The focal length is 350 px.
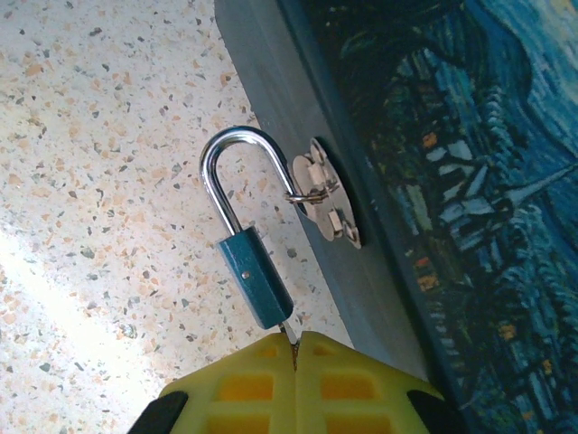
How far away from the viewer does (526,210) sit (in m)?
0.062

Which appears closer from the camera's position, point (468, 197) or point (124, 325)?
point (468, 197)

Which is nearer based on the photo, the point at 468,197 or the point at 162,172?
the point at 468,197

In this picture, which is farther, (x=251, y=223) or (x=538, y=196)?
(x=251, y=223)

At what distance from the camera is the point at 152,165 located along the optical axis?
0.408 feet

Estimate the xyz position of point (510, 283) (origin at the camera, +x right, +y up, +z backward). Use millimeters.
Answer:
(38, -11, -61)

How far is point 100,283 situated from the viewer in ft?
0.394

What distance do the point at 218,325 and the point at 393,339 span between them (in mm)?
70

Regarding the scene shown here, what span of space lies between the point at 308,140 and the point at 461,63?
0.101ft

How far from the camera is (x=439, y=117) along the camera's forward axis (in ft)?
0.198

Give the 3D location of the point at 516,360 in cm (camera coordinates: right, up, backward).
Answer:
(3.9, -2.4, -6.1)

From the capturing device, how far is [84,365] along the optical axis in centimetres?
11.8

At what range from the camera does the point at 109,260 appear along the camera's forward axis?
0.121 meters

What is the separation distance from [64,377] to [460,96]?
0.461ft

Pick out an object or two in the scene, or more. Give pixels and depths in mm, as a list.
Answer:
- bright silver shackle (210, 173): 86 mm
- small metal hasp (324, 193): 73 mm
- speckled table (91, 181): 121 mm

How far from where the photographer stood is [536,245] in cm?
6.2

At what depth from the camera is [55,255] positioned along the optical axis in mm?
118
